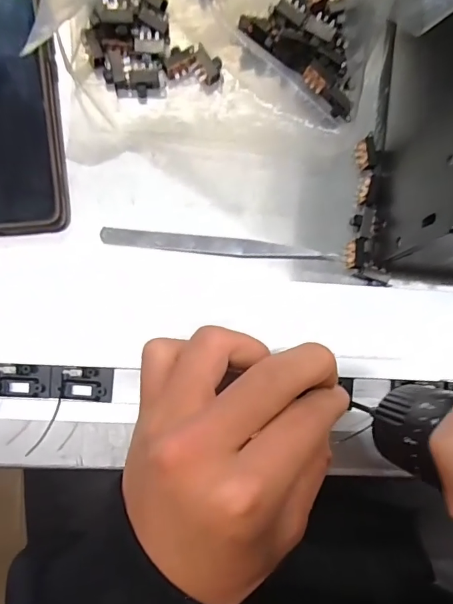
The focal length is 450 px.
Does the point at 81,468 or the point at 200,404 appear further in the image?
the point at 81,468

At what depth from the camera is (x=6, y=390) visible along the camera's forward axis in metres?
0.21

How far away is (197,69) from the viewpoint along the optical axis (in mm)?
267

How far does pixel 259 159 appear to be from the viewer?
26.7cm

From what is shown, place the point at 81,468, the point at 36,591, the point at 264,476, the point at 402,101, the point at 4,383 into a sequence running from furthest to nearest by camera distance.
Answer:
the point at 402,101
the point at 81,468
the point at 4,383
the point at 36,591
the point at 264,476

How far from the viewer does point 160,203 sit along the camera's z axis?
26.2 cm

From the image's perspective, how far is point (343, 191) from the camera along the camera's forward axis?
271 mm

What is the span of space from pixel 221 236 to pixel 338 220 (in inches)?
2.70

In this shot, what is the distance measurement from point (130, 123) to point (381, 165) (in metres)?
0.14

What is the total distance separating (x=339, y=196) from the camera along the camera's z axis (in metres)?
0.27

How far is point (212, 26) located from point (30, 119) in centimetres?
11.4

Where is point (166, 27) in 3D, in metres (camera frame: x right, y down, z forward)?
(-0.033, -0.145, 0.266)

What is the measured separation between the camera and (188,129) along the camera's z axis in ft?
0.88

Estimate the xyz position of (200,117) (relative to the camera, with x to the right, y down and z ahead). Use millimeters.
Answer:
(-15, -100, 269)

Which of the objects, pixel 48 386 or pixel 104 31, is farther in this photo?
pixel 104 31

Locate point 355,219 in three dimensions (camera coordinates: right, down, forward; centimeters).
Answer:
(7.3, -4.4, 26.6)

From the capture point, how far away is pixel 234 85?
27.1cm

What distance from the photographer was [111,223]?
0.26 meters

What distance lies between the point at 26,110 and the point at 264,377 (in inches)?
7.42

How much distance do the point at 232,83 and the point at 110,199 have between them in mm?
94

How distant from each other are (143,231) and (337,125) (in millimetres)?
123

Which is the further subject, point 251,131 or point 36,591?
point 251,131

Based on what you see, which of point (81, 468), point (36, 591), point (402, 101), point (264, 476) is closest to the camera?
point (264, 476)
